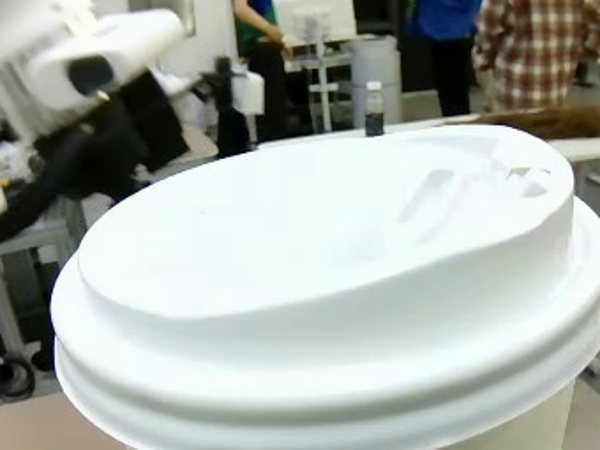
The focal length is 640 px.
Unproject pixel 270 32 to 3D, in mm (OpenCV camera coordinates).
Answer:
(-191, -1243, 4032)

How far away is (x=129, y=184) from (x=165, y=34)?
0.331ft

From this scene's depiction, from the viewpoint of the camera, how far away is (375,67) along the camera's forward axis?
4786mm

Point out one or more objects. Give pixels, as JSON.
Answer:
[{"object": "tall white cup", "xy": [336, 422]}]

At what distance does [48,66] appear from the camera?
344 millimetres

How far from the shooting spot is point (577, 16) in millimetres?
2217

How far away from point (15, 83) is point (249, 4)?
397.0 cm

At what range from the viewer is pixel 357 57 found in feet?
15.703

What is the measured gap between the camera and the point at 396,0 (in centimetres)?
648.5

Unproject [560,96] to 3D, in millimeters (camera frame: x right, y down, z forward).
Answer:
(992, -507, 2302)

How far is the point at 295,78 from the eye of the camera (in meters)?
5.032

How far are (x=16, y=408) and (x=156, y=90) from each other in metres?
0.658

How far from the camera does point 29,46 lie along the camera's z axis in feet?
1.142

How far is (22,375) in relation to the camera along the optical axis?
228.4 cm
